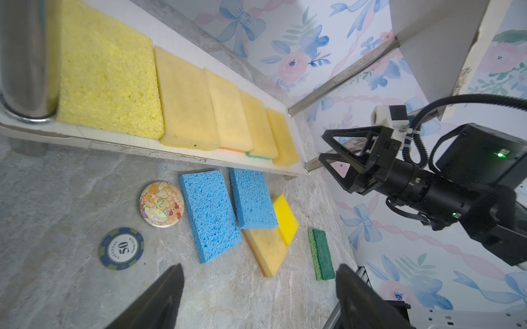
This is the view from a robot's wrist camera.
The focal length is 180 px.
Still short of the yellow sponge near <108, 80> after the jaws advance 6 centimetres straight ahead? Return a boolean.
true
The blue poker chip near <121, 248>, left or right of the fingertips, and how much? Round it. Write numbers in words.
left: fourteen centimetres
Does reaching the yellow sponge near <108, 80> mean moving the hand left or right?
left
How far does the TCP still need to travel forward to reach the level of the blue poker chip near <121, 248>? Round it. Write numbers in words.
eight centimetres
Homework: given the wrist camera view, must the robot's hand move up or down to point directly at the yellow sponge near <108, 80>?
up
